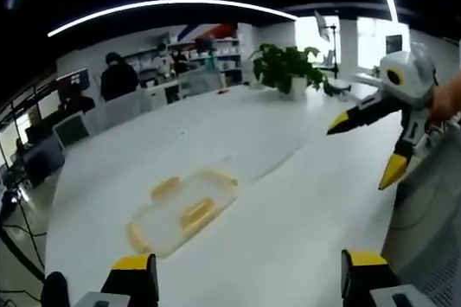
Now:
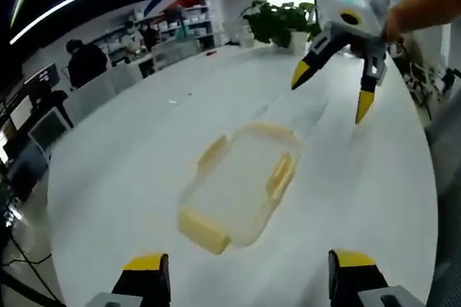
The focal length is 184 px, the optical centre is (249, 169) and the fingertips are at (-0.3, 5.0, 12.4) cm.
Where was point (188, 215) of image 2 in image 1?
[133, 229]
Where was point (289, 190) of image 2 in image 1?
[206, 228]
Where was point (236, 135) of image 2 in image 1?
[191, 177]
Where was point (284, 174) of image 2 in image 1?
[203, 214]
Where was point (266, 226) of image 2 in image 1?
[178, 249]
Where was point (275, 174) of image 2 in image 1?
[189, 213]
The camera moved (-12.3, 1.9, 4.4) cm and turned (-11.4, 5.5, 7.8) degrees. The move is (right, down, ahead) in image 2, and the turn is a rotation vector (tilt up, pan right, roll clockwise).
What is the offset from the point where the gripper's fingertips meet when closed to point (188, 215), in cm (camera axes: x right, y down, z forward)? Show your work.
Match in image 1: (133, 229)
Lens distortion: too large to triangulate
Estimated depth ≈ 18.7 cm
Right of the camera ≈ -6.5 cm
Down from the camera ≈ 5.0 cm
Offset = (right, down, depth) − fingertips = (-6.5, 5.0, 18.7) − (-0.3, 5.0, 12.4) = (-6.2, 0.0, 6.3) cm
Between the fingers? no
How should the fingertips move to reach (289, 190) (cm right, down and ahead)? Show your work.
Match in image 1: (206, 228)
Lens distortion: small
Corrected for the turn = (206, 228) rotated by (11.4, -5.5, -7.8) degrees = (195, 197)
Parallax in x = 195 − 289 = -94 px
Pixels from centre = 195 − 249 = -54 px
Depth = (focal length × move right − pixels from centre × move ahead) ÷ parallax = (184 × (-12.3) − (-54) × 4.4) ÷ (-94) = (-2263.2 − (-237.6)) ÷ (-94) = -2025.6 ÷ (-94) = 21.5 cm
Right of the camera = (x − centre x) × depth ÷ focal length = (289 − 249) × 21.5 ÷ 184 = 4.7 cm
Down from the camera = (y − centre y) × depth ÷ focal length = (190 − 169) × 21.5 ÷ 184 = 2.5 cm
Offset = (right, down, depth) − fingertips = (4.7, 2.5, 21.5) − (-0.3, 5.0, 12.4) = (5.0, -2.5, 9.1) cm
Between the fingers? no
